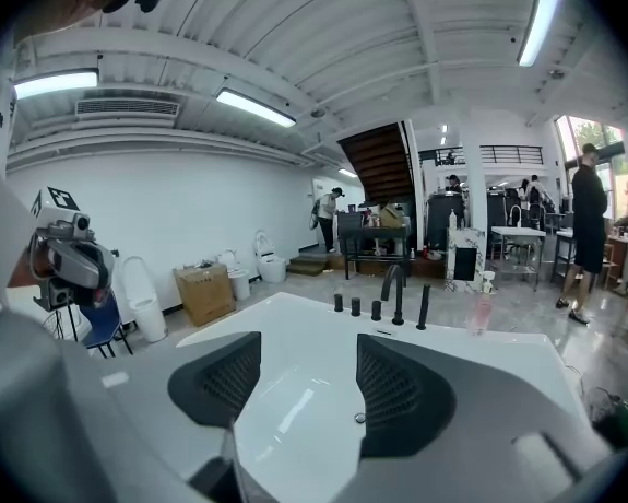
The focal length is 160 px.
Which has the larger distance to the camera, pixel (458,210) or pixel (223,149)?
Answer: Pixel (223,149)
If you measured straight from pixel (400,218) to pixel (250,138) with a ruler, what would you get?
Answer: Approximately 3.25 m
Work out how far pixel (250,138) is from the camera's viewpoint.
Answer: Approximately 2.88 m
